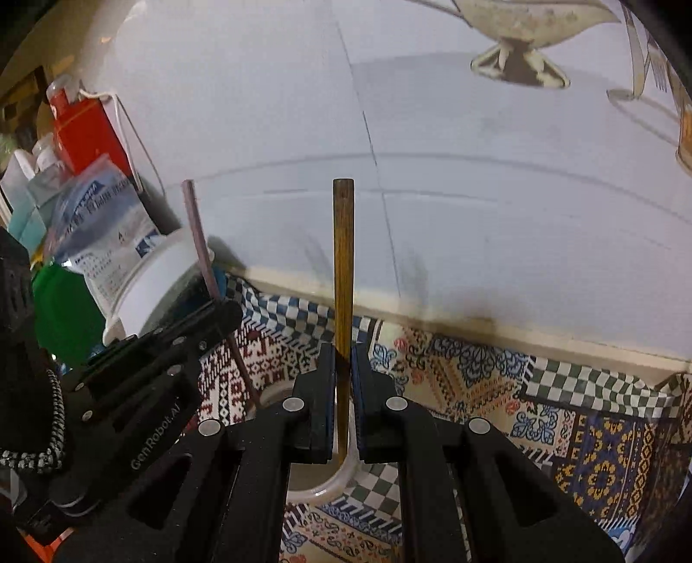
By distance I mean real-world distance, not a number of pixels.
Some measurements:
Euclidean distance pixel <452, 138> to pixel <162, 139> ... 0.326 m
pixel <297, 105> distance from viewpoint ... 0.159 m
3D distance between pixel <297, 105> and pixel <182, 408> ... 0.194 m
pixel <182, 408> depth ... 0.081 m
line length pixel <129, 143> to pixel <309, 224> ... 0.347 m
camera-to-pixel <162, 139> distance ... 0.245 m
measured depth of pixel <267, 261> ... 0.348 m
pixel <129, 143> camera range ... 0.279 m
